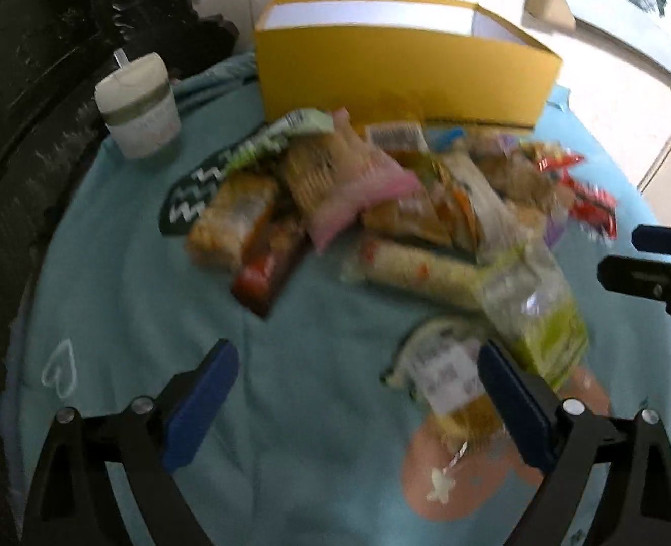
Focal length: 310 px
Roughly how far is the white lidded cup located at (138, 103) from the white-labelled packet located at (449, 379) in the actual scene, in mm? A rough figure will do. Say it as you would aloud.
three hundred twenty-seven millimetres
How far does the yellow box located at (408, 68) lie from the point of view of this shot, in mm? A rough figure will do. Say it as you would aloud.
two hundred thirty-eight millimetres
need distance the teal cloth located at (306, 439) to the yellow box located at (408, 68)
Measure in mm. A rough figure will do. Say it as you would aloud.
three hundred five millimetres
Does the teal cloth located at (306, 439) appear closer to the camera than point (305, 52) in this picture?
yep
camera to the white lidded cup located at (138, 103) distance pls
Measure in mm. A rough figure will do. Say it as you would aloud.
two hundred fifteen millimetres
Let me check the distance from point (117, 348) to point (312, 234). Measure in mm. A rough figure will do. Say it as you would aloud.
one hundred seventy millimetres
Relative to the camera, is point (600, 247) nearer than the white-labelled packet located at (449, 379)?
nope
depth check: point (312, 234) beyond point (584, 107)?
nope
